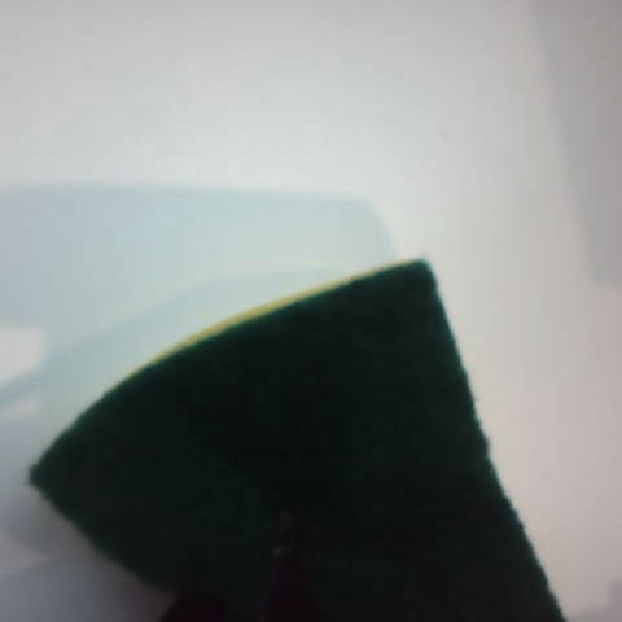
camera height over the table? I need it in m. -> 0.113
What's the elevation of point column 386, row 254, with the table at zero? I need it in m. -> 0.000
